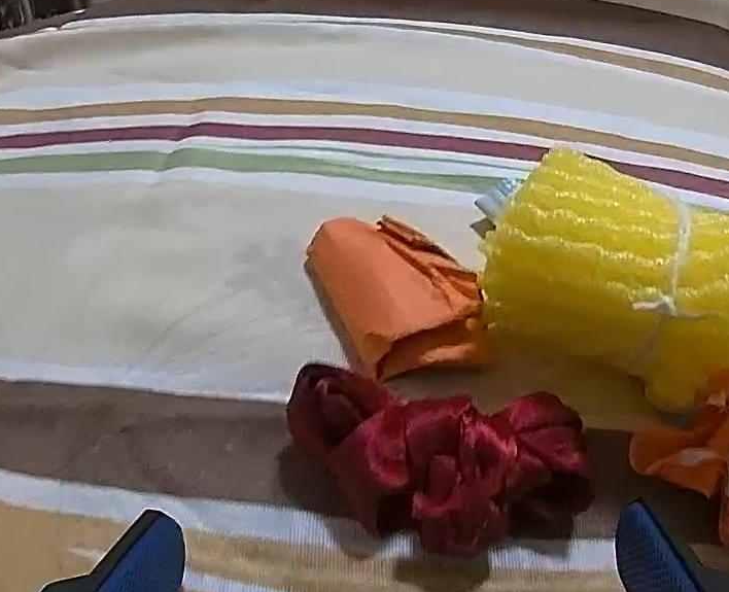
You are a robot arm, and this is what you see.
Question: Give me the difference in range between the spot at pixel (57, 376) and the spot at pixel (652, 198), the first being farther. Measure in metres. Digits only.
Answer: 0.023

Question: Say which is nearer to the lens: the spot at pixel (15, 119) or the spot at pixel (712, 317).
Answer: spot at pixel (712, 317)

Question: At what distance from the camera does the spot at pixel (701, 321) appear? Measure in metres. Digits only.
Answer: 0.113

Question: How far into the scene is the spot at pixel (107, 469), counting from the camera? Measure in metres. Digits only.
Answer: 0.135

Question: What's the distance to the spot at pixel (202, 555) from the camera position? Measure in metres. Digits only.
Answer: 0.122

